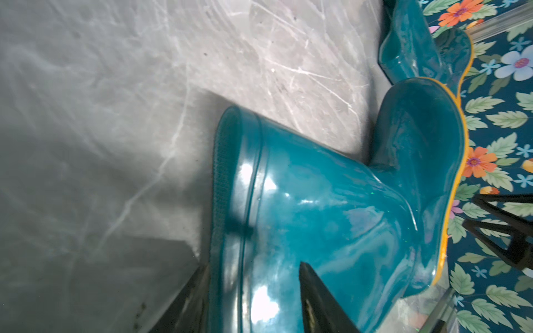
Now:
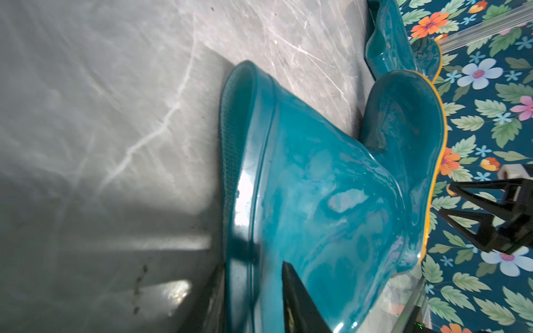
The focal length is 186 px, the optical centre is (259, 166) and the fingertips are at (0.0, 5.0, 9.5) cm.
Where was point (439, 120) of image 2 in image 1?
[459, 131]
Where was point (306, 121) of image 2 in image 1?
[300, 154]
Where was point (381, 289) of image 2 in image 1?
[387, 310]
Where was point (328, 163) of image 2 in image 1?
[327, 191]
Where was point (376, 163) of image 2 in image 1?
[383, 185]
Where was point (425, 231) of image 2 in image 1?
[441, 250]
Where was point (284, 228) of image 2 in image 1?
[278, 259]
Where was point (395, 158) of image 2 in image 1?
[407, 174]
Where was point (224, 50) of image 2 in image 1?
[218, 91]
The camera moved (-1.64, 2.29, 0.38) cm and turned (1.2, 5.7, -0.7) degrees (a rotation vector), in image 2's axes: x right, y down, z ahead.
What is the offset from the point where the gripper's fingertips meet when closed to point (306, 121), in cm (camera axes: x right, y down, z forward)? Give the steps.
Match in image 1: (300, 154)
Lens distortion: small
Without the rotation = (300, 154) rotated by (-1.2, -5.7, 0.7) degrees = (281, 158)
Parallax in y = 158 - 121 = 37 px
Pixels from centre = 158 - 166 = -8 px
Depth = (focal length * move down - pixels from centre * move ahead) / parallax = (186 * 2.29 - (-8) * 0.38) / 37 = (425.94 - (-3.04)) / 37 = 428.98 / 37 = 11.6 cm
Right of the camera ≈ 2.9 cm
Down from the camera ≈ -2.6 cm
Offset = (right, down, depth) - fingertips = (2.9, -2.6, 11.6) - (0.0, 5.0, 9.5) = (2.9, -7.6, 2.1) cm
Between the fingers? no
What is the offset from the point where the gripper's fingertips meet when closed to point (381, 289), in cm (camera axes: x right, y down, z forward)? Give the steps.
Match in image 1: (387, 310)
Lens distortion: small, but non-square pixels can throw off triangulation
Estimated depth ≈ 17.5 cm
Right of the camera ≈ 11.5 cm
Down from the camera ≈ 10.9 cm
Offset = (right, down, depth) - fingertips = (11.5, 10.9, 17.5) - (0.0, 5.0, 9.5) = (11.5, 5.9, 8.0) cm
Between the fingers? no
